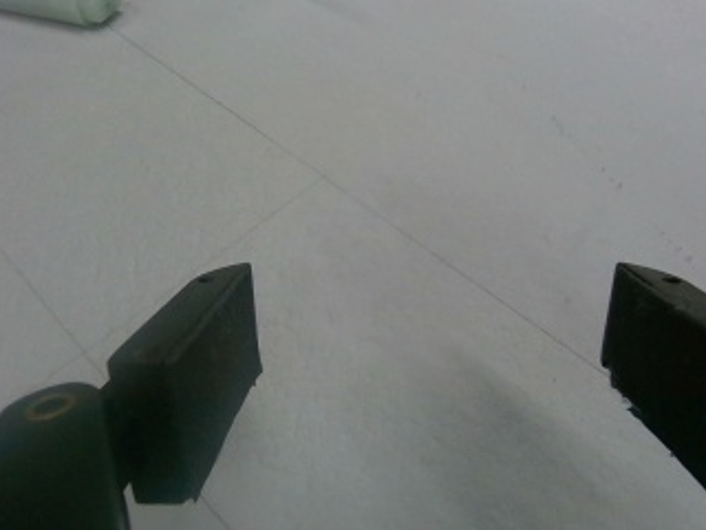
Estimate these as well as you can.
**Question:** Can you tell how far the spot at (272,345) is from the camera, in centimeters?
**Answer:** The camera is 14.0 cm from the spot at (272,345).

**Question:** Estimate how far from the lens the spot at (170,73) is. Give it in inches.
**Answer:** Its depth is about 8.4 in.

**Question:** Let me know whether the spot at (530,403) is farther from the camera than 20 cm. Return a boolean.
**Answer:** false

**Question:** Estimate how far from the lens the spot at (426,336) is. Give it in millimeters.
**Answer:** About 140 mm from the camera.

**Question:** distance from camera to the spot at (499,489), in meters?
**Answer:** The spot at (499,489) sits about 0.116 m away.

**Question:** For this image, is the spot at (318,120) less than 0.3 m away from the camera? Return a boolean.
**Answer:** true

